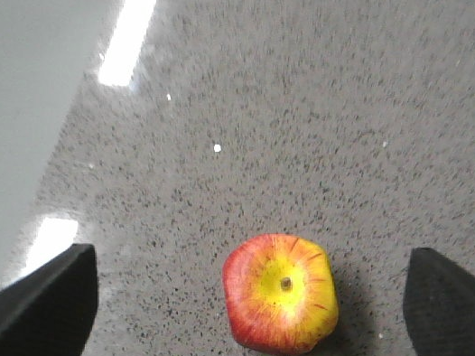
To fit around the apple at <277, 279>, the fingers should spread 59 millimetres.
